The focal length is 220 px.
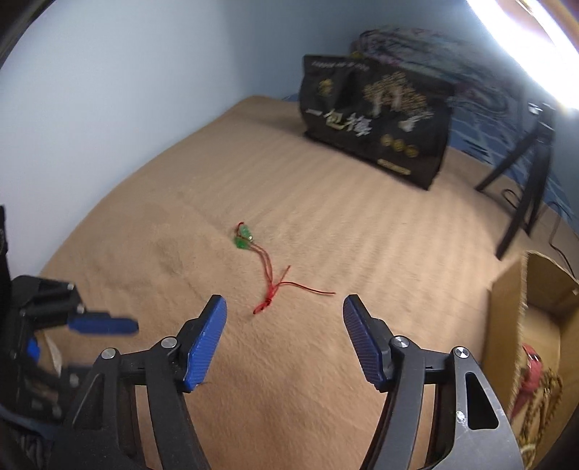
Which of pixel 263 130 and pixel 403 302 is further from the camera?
pixel 263 130

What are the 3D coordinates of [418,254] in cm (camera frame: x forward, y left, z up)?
(19.3, -13.2, -1.4)

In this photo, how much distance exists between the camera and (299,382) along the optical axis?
0.451 feet

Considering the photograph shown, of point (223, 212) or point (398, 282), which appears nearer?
point (398, 282)

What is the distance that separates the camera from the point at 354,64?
22.0 centimetres

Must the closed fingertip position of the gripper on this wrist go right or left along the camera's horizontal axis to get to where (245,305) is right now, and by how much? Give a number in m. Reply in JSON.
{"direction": "left", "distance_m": 0.034}

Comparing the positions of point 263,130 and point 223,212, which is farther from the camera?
point 263,130

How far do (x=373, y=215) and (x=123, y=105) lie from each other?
0.470 meters

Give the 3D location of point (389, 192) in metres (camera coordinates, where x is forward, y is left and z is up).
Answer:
(0.252, -0.130, 0.060)

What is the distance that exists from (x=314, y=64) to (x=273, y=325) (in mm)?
350

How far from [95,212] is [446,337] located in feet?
1.761

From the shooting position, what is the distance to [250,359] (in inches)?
5.98

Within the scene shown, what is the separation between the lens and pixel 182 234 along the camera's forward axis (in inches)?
9.46

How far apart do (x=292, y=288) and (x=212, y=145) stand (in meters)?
0.315

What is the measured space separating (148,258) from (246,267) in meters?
0.126

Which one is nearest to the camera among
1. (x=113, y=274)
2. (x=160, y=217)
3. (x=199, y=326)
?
(x=199, y=326)

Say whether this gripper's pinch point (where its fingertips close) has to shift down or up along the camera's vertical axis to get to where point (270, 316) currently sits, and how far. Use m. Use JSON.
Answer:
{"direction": "down", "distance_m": 0.025}

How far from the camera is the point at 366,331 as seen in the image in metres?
0.080

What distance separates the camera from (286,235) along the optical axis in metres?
0.224

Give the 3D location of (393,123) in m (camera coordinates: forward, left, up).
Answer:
(0.235, -0.141, 0.152)

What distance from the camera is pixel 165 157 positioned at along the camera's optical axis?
373 millimetres

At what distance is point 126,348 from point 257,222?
7.70 inches

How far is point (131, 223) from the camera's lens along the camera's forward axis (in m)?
0.266

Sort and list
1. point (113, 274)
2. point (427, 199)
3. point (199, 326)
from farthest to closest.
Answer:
point (427, 199)
point (113, 274)
point (199, 326)

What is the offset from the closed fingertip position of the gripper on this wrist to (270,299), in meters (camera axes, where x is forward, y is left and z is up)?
(0.052, 0.013, -0.013)

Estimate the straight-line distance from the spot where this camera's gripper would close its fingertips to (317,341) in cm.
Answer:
5.4

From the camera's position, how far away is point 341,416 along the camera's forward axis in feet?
0.383
